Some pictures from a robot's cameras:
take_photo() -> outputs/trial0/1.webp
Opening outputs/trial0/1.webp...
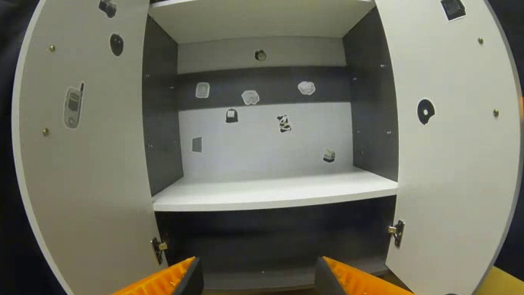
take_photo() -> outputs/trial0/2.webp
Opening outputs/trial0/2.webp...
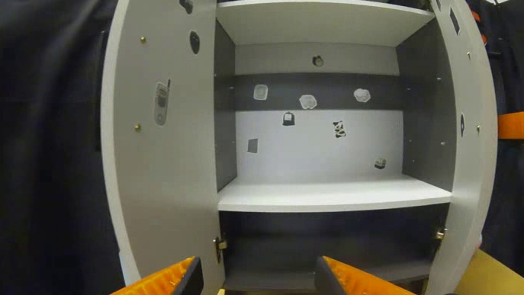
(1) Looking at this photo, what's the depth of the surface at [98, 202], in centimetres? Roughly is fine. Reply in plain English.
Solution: The range from the camera to the surface at [98, 202] is 65 cm.
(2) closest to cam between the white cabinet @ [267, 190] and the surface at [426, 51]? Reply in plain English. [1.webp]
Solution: Out of the white cabinet @ [267, 190] and the surface at [426, 51], closest to the camera is the surface at [426, 51].
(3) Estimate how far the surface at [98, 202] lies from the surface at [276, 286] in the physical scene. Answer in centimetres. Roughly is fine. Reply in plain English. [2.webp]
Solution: A straight line from the surface at [276, 286] to the surface at [98, 202] would be 63 cm long.
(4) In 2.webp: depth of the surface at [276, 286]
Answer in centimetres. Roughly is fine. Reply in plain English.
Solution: Measured from the camera, the surface at [276, 286] is 39 cm away.
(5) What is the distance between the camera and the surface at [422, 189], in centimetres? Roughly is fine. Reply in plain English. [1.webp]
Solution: The surface at [422, 189] appears at a camera distance of 31 cm.
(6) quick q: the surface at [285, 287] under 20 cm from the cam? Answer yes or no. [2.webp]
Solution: No
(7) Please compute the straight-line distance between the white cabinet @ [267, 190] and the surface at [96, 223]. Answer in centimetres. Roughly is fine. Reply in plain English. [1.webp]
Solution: The white cabinet @ [267, 190] and the surface at [96, 223] sit about 30 cm from each other.
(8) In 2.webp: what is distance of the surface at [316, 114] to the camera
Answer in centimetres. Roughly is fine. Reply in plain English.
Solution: Seen from the camera, the surface at [316, 114] lies at a depth of 64 cm.
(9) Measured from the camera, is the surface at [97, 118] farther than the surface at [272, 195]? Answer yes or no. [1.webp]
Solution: No
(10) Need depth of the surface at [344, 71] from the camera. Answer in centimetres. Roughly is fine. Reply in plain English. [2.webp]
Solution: The camera is separated from the surface at [344, 71] by 63 cm.
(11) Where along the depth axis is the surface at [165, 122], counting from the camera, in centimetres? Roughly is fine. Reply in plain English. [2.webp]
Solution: The depth of the surface at [165, 122] is 23 cm.
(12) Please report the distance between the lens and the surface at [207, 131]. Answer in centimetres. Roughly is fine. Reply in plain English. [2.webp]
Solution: The surface at [207, 131] appears at a camera distance of 36 cm.
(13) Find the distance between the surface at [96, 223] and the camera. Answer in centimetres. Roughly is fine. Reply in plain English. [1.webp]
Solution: The distance between the lens and the surface at [96, 223] is 21 cm.
